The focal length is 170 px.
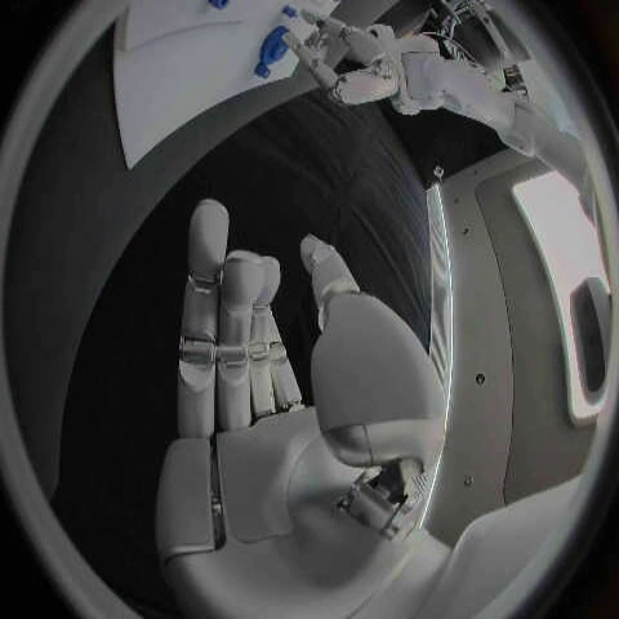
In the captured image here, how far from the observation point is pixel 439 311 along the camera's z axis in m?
1.634

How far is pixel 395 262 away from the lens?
121.9cm

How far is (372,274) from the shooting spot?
1.008 meters

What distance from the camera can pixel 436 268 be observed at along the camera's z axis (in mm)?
1840

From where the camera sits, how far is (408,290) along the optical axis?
4.310ft

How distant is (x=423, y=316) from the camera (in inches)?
58.64

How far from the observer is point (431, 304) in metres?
1.684
